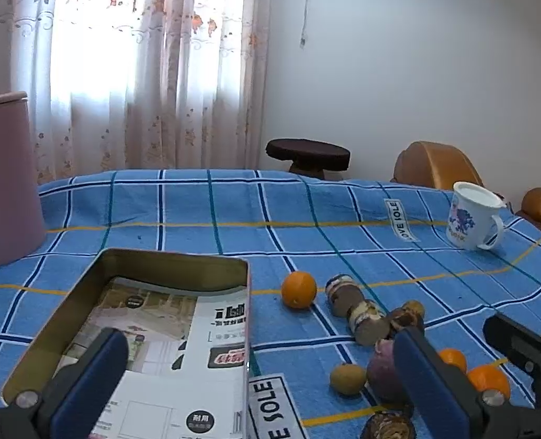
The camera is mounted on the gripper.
Not the pixel distance, the real one: how far is the spot at pixel (110, 9) from the spot at pixel (366, 81)? Roughly is fine. Reply in plain English.
The real-world distance between the spot at pixel (110, 9) and the spot at pixel (366, 81) is approximately 198 cm.
I want to know how far the spot at pixel (506, 82) is from the camera. Roughly is fine. Reply in plain English.
The distance from the camera to the spot at pixel (506, 82) is 193 cm.
How far from the camera would you say the spot at pixel (302, 187) is? Roughly is fine. Reply in plain English.
Seen from the camera, the spot at pixel (302, 187) lies at a depth of 51 cm.
What's the depth of the spot at pixel (196, 131) in this frame? Roughly is fine. Reply in plain English.
The distance from the camera to the spot at pixel (196, 131) is 179 cm.
Of the spot at pixel (110, 9) and the spot at pixel (70, 350), which has the smaller depth? Reply in plain English.
In the comparison between the spot at pixel (110, 9) and the spot at pixel (70, 350), the closer to the camera is the spot at pixel (70, 350).
